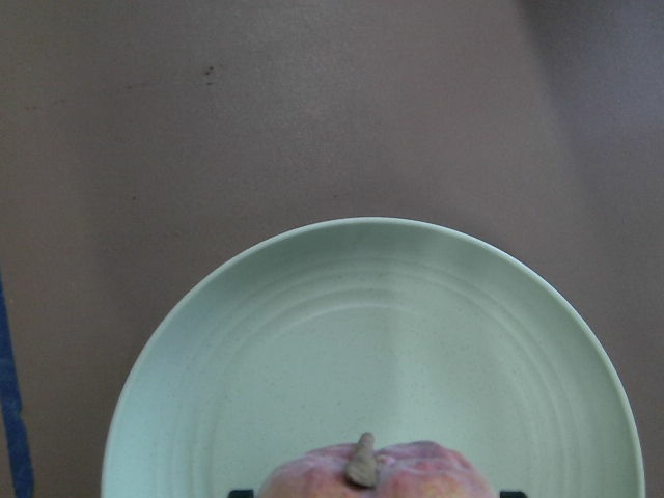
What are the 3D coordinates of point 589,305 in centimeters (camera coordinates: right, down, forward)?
(12.8, 2.9, 23.9)

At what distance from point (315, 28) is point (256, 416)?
0.20 meters

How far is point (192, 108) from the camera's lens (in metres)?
0.25

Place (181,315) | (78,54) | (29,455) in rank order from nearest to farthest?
(181,315) → (29,455) → (78,54)

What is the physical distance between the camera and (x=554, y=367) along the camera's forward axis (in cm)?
22.0

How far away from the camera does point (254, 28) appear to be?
25.2cm

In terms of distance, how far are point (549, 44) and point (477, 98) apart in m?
0.05

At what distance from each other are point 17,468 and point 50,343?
0.06 metres

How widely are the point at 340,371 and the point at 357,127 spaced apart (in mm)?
123

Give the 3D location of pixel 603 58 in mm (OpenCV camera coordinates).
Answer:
(143, -100, 252)

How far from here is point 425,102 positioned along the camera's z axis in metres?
0.25

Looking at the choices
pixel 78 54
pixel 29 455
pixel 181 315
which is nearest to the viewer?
pixel 181 315

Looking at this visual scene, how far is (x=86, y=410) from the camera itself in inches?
9.09

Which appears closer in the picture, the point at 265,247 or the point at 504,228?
the point at 265,247

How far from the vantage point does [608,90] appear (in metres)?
0.25

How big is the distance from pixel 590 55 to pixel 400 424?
0.702 feet

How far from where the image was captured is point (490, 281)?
22.4cm

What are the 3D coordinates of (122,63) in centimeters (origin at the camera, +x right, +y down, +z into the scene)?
(-10.9, -9.5, 24.9)

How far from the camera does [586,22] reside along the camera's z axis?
0.835 feet

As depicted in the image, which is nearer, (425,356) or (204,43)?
(425,356)

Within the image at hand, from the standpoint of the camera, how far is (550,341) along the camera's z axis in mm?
219

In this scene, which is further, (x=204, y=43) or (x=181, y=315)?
(x=204, y=43)

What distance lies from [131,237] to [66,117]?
0.233 feet
